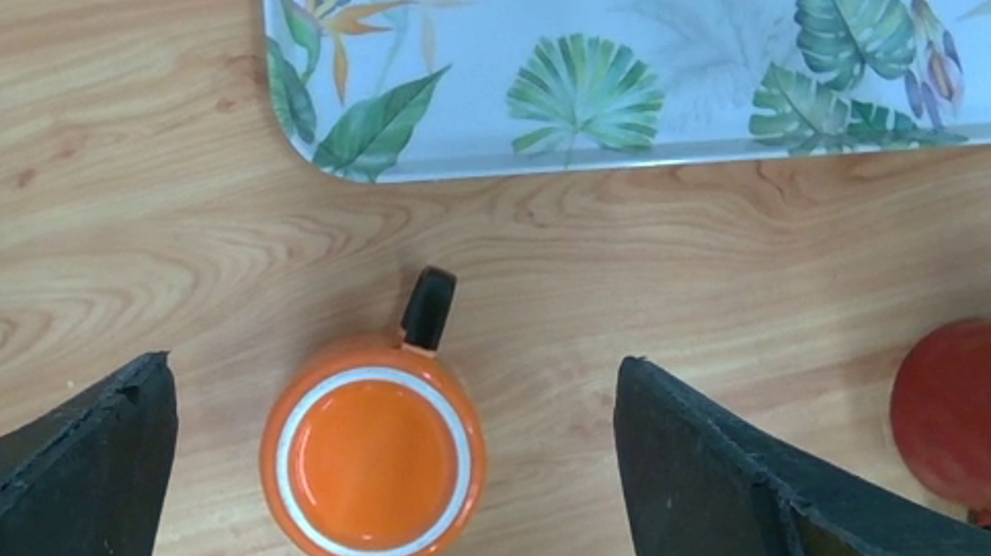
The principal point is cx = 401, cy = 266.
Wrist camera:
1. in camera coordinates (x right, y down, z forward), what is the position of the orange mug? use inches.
(-0.4, 2.6, 12.6)
